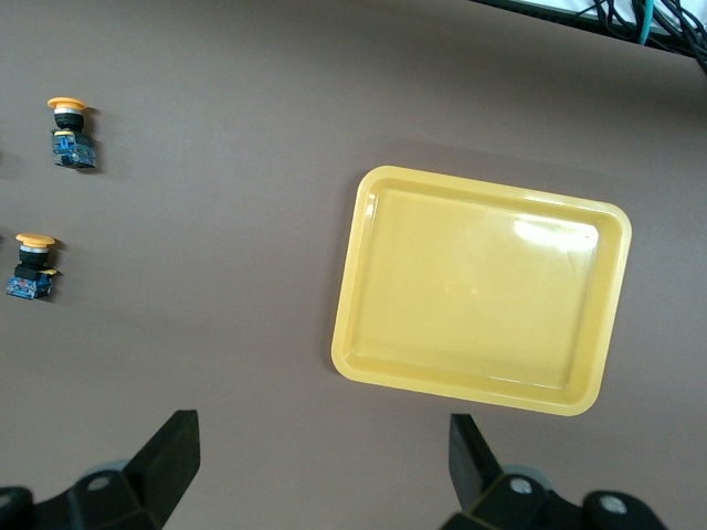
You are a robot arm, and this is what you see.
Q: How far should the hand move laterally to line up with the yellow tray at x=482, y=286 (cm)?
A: right: 17.3 cm
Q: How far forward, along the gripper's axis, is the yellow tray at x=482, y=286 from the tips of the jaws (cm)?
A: around 37.7 cm
